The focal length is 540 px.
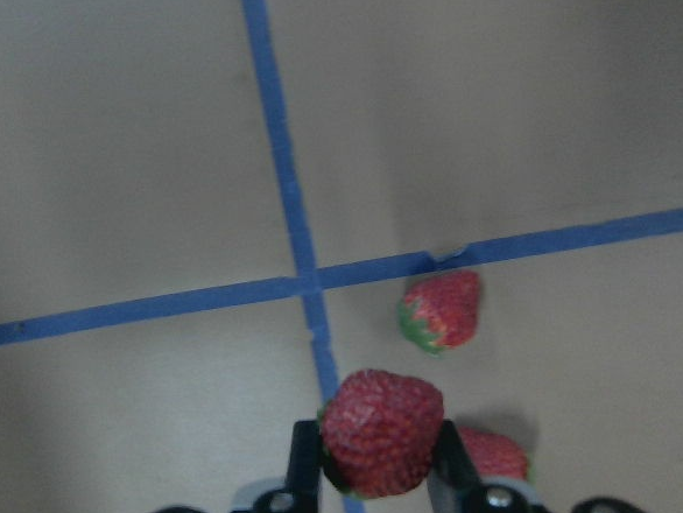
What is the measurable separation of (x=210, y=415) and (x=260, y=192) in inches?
4.20

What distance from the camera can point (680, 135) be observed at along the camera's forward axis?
225 mm

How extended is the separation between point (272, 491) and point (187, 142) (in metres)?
0.17

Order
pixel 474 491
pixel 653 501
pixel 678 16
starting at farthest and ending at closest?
pixel 653 501 → pixel 678 16 → pixel 474 491

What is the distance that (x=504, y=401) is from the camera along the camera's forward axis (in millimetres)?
245

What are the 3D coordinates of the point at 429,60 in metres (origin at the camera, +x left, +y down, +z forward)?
(-0.036, -0.082, 0.226)

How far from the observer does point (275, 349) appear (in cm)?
24.6

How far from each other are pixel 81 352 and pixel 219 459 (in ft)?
0.27

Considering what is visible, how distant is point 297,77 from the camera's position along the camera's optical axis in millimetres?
229

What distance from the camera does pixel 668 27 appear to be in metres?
0.22

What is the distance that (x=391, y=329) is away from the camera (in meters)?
0.24

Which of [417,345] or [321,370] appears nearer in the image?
[417,345]

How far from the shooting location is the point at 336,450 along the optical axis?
140 millimetres

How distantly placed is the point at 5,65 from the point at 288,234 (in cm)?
14.4

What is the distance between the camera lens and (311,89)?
22.9cm

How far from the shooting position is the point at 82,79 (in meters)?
0.23

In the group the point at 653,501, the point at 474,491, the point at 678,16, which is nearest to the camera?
the point at 474,491

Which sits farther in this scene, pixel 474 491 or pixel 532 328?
pixel 532 328

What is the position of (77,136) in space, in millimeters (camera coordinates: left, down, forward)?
(116, -53, 237)

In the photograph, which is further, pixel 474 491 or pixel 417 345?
pixel 417 345

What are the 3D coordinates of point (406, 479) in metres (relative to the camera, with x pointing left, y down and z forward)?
(-0.017, 0.058, 0.139)

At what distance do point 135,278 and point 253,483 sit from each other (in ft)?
0.36

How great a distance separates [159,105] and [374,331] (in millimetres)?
137
